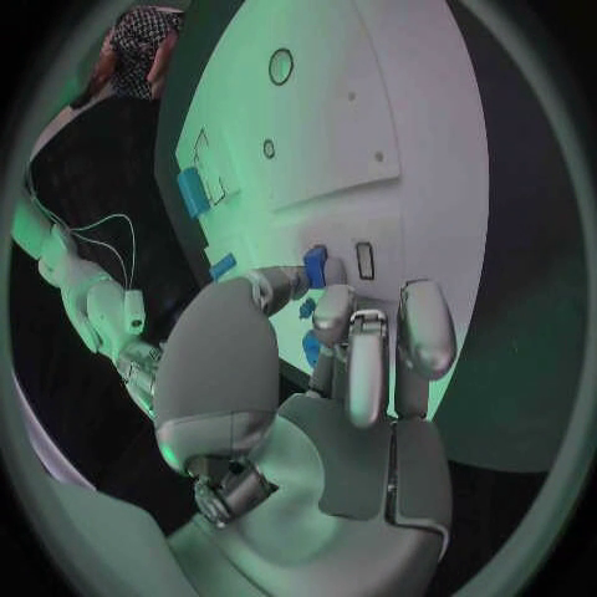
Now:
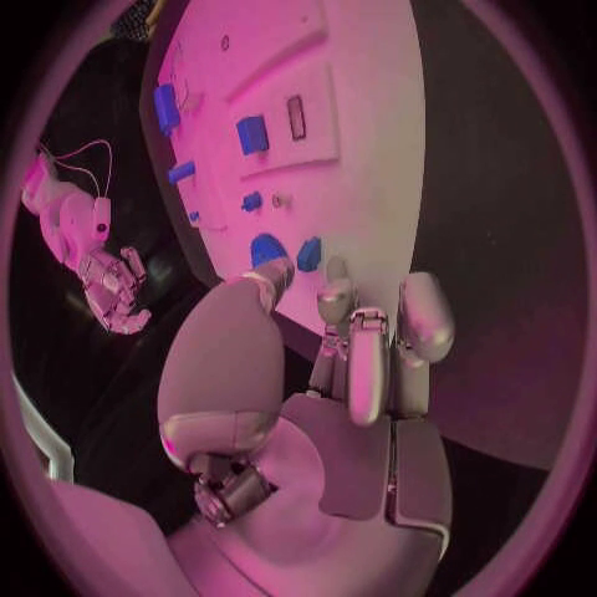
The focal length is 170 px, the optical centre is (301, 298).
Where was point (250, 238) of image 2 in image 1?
[301, 330]
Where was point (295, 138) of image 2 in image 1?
[362, 277]
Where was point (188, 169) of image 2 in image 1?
[228, 262]
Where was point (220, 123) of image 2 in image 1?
[267, 232]
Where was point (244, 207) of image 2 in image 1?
[302, 318]
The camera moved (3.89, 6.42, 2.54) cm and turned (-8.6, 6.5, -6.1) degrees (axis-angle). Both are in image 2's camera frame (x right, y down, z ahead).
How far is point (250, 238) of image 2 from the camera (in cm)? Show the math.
Same point in image 1: (301, 330)
Lens distortion: too large to triangulate
Estimated depth ~ 22.0 cm
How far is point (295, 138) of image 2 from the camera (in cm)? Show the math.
Same point in image 1: (362, 277)
Lens distortion: small
Corrected for the turn = (362, 277) rotated by (8.6, -6.5, 6.1) degrees = (346, 257)
Disparity in y = 257 - 138 = 119 px
Pixels from centre = 257 - 298 = -41 px
Depth = (focal length * move down - pixels from centre * move ahead) / disparity = (170 * 6.42 - (-41) * 2.54) / 119 = (1091.4 - (-104.14)) / 119 = 1195.54 / 119 = 10.0 cm
